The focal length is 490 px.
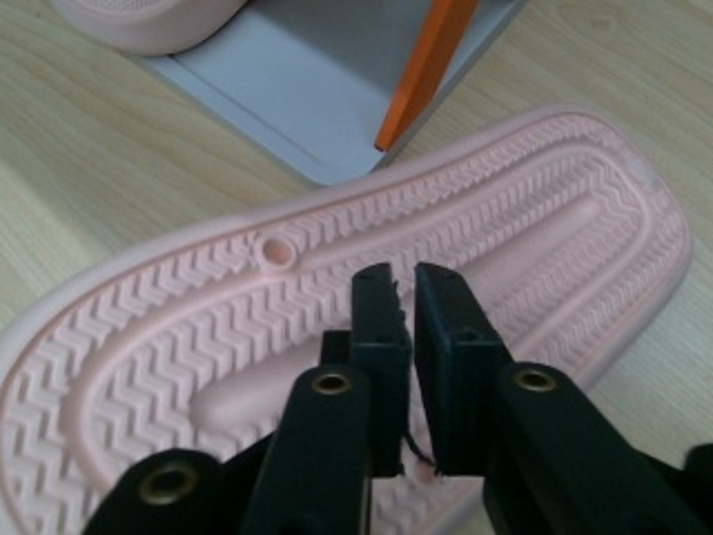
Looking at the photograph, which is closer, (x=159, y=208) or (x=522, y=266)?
(x=522, y=266)

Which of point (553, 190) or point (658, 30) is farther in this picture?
point (658, 30)

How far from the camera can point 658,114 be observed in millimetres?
234

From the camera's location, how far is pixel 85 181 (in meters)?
0.243

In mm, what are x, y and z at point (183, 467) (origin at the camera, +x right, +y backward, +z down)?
(-21, -59, 24)

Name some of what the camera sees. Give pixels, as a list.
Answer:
- pink slipper [292, 313]

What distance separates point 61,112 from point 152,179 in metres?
0.067

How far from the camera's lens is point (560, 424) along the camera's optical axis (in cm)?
6.2

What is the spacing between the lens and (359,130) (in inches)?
9.07

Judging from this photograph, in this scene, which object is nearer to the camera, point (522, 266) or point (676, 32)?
point (522, 266)

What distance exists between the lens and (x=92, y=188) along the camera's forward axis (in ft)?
0.792

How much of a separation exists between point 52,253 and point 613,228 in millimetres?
252

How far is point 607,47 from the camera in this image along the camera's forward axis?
0.804 feet

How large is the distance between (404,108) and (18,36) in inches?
8.93

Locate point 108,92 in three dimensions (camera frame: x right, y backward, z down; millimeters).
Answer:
(-131, -256, -93)

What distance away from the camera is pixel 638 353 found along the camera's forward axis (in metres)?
0.206

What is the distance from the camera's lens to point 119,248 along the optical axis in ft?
0.760

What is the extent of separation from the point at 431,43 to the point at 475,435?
0.156 meters
